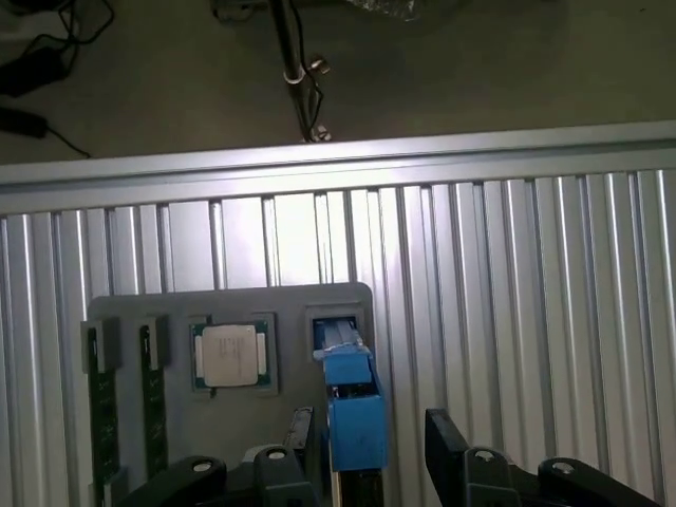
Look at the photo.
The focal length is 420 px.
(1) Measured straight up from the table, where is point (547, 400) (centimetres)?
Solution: 0.0
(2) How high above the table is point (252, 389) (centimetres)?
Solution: 1.8
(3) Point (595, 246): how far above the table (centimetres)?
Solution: 0.0
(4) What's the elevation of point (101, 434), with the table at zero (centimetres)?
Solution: 2.7
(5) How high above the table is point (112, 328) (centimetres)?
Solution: 2.2
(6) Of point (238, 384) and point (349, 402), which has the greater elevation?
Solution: point (349, 402)
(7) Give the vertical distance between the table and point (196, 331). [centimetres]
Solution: 1.8
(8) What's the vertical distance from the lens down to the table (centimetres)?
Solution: 31.1
